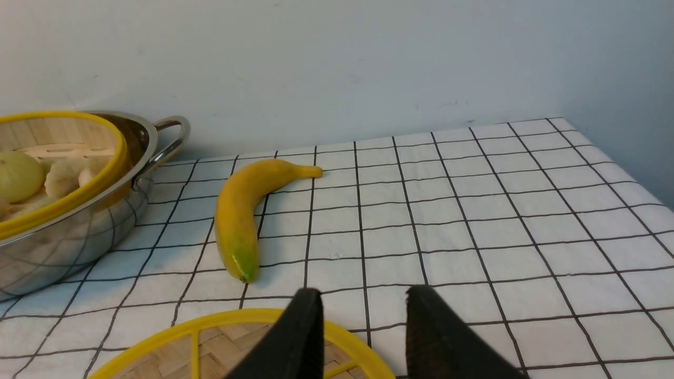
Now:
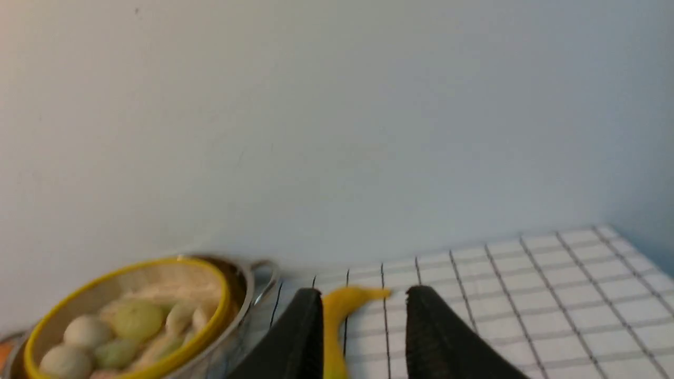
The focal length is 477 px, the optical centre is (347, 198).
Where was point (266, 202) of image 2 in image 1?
[180, 54]
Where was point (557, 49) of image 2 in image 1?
out of view
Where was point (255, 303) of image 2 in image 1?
[154, 161]
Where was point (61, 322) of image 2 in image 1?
out of view
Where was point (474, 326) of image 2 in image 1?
[409, 207]
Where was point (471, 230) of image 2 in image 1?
[418, 113]
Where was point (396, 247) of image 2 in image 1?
[333, 126]
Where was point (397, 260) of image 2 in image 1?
[333, 144]
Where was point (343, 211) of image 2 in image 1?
[273, 76]
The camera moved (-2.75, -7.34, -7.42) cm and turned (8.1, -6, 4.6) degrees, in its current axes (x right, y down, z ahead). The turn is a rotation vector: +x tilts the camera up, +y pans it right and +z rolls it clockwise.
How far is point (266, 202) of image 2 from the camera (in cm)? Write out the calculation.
In image 1: (180, 54)
Lens distortion: small
With the camera's turn undone = (180, 54) rotated by (-8.1, 6, -4.6) degrees = (231, 139)
Parallax in y = 139 - 202 = -63 px
Pixels from centre = 139 - 198 = -59 px
Depth = (focal length * move down - pixels from centre * move ahead) / parallax = (477 * (-7.34) - (-59) * (-7.42)) / (-63) = (-3501.18 - 437.78) / (-63) = -3938.96 / (-63) = 62.5 cm
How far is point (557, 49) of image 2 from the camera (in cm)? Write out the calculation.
In image 1: out of view, so can't triangulate
Depth: about 54.0 cm
